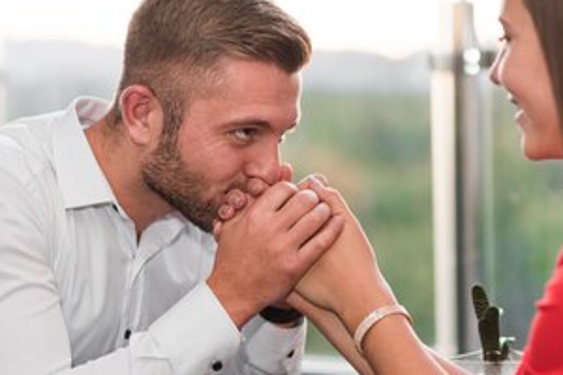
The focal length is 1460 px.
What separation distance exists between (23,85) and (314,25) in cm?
105

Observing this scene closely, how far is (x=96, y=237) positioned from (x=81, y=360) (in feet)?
0.59

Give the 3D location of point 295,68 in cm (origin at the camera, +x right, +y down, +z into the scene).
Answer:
(2, -16, 199)

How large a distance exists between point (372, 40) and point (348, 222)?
172 centimetres

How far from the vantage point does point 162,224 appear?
2165 mm

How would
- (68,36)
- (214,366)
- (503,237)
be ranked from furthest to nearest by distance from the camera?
(68,36), (503,237), (214,366)

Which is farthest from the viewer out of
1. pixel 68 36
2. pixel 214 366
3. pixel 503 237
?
pixel 68 36

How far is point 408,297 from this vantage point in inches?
138

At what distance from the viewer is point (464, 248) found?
11.1ft

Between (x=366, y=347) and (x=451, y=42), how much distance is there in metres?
1.82

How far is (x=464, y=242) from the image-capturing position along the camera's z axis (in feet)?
11.1

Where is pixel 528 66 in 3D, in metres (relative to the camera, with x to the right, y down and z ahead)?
(0.24, -0.12, 1.39)

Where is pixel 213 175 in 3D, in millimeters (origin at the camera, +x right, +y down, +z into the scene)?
(-93, -16, 1994)

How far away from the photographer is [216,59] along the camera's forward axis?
196 centimetres

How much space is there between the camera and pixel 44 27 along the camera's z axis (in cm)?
418

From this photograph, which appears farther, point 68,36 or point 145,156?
point 68,36

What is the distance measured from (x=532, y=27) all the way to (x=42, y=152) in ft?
2.80

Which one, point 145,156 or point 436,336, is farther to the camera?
point 436,336

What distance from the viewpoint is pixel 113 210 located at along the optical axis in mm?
2064

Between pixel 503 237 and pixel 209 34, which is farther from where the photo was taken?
pixel 503 237

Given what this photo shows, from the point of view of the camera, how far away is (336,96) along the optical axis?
3593 millimetres

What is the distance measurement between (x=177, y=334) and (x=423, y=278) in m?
1.81

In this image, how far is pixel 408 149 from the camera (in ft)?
11.4
